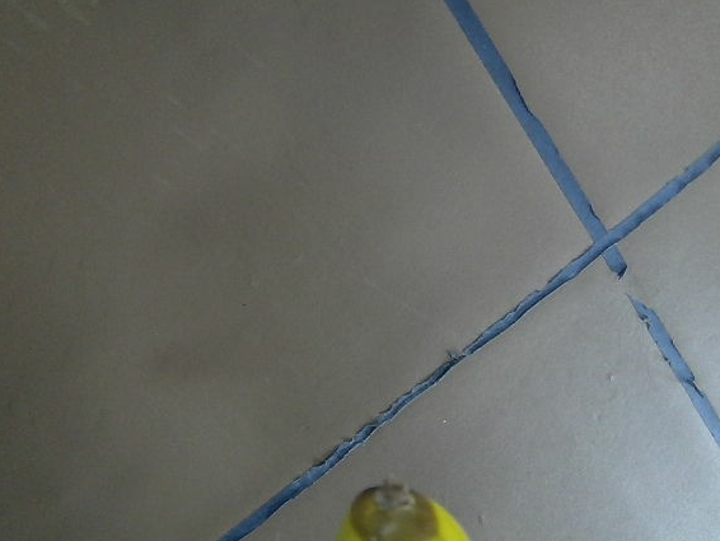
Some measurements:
<question>The spot at pixel x=146, y=55 to the spot at pixel x=486, y=348, how far?
[a] 436 millimeters [b] 240 millimeters [c] 132 millimeters [d] 794 millimeters</question>
<answer>b</answer>
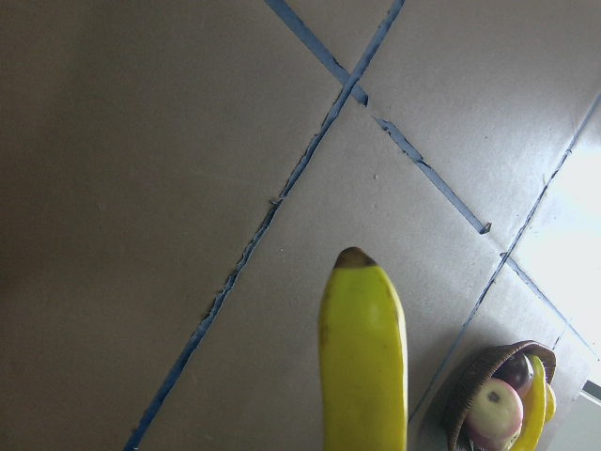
<question>The spot at pixel x=155, y=228 to the spot at pixel x=256, y=333, how far?
[a] 288 millimeters [b] 137 millimeters</question>
<answer>b</answer>
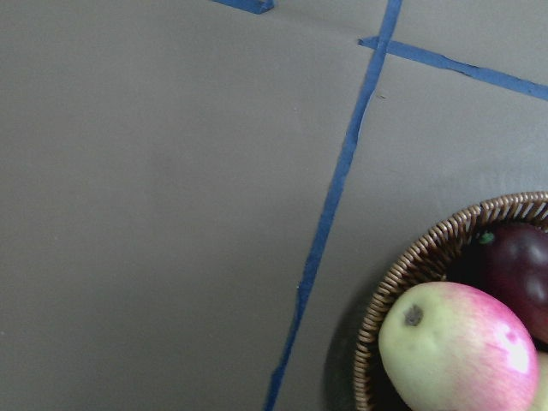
<question>The spot at pixel x=356, y=237 to the spot at pixel x=217, y=136, how far?
[a] 58 millimeters [b] 27 millimeters [c] 127 millimeters</question>
<answer>c</answer>
